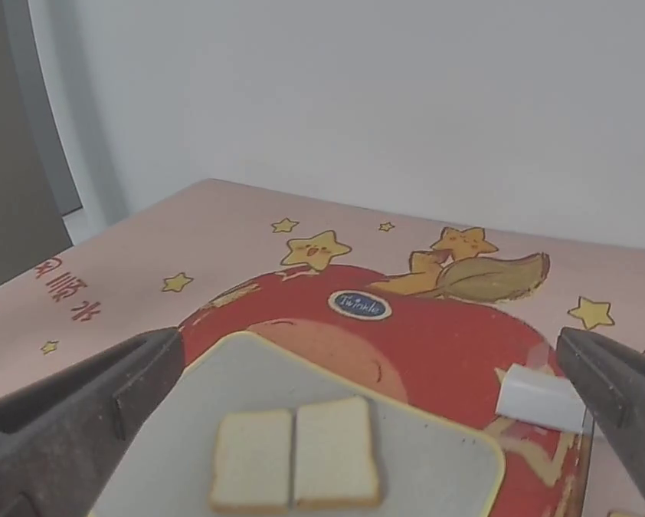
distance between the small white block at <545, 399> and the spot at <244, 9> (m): 0.470
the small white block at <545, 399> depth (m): 0.204
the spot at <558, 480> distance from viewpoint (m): 0.188
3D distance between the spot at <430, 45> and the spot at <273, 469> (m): 0.349
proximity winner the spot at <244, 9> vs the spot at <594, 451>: spot at <594, 451>
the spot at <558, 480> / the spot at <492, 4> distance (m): 0.340
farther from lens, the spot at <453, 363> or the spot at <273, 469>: spot at <453, 363>
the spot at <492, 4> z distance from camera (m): 0.265
